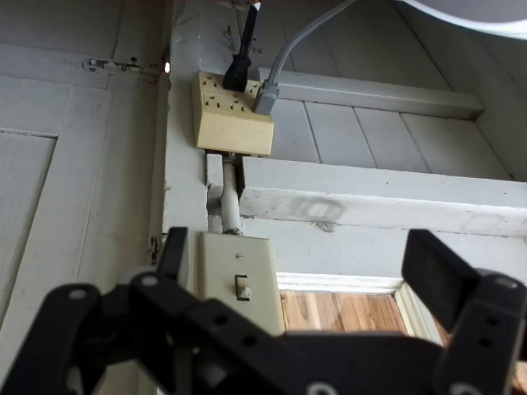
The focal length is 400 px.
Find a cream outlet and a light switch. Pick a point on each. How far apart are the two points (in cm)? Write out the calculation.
Cream outlet: pixel (235, 131), depth ≈ 44.0 cm
Light switch: pixel (239, 267), depth ≈ 35.0 cm
Offset across the image ≈ 13.4 cm
Depth offset = 44.0 − 35.0 = 9.0 cm
Straight-line distance = √(offset across the image² + depth offset²) = √(13.4² + 9.0²) = 16.1 cm
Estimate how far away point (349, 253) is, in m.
0.451
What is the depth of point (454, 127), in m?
0.666
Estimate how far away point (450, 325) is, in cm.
12.8
